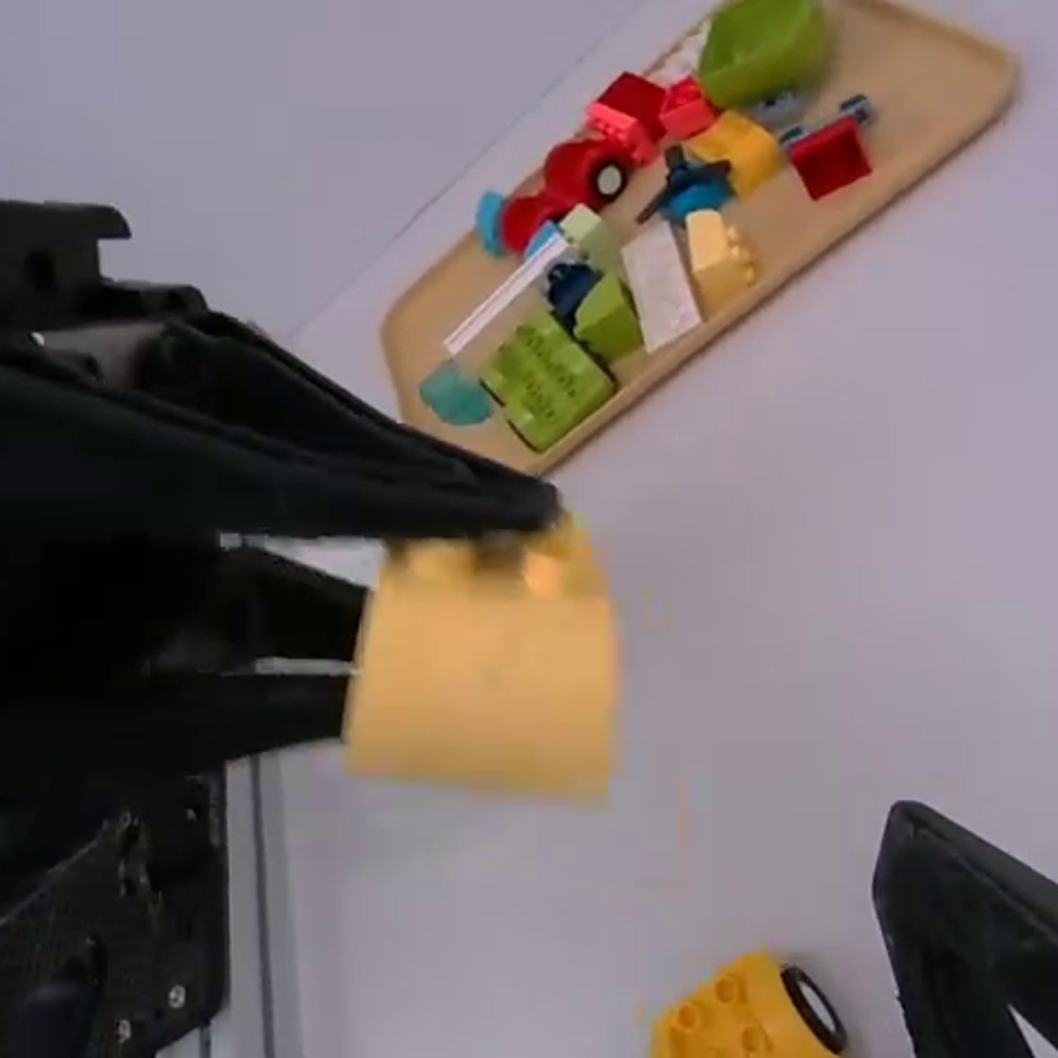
the lime block grasp width: 5.8 centimetres.
